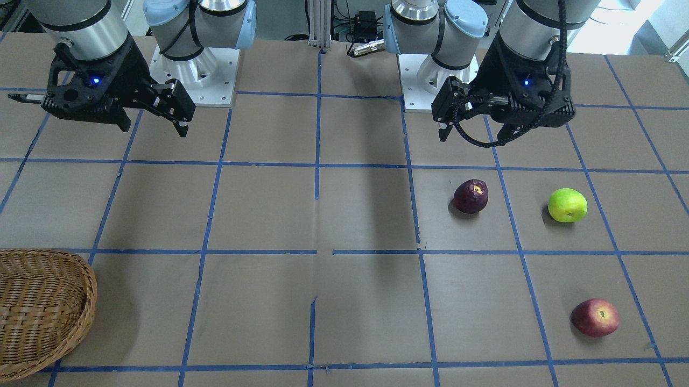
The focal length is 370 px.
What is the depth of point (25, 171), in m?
0.921
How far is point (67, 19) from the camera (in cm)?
37.5
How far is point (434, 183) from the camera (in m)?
0.956
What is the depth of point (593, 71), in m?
1.199
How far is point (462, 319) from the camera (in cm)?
79.6
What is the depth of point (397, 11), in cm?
90.2
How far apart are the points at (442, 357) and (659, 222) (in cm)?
66.9
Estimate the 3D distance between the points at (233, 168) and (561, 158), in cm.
87.8
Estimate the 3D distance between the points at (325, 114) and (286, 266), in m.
0.453
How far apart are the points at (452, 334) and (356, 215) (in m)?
0.334
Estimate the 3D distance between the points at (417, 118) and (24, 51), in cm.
118.6
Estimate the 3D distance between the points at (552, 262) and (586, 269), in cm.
7.9
